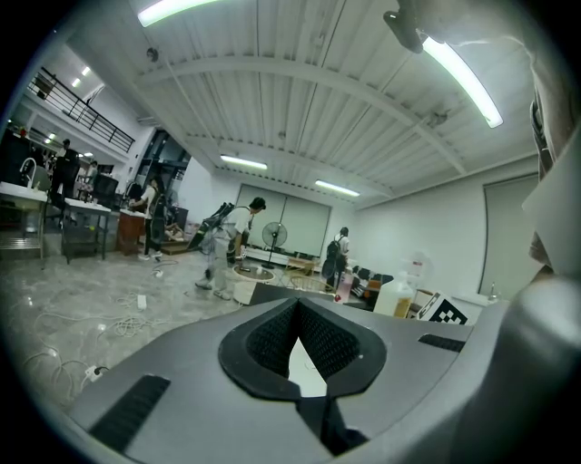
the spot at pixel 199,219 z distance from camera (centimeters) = 401.8
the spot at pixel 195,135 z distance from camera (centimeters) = 253.7
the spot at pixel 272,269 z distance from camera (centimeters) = 363.8
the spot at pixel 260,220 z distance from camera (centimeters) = 449.6
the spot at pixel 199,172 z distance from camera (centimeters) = 405.5
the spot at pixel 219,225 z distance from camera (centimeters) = 160.4
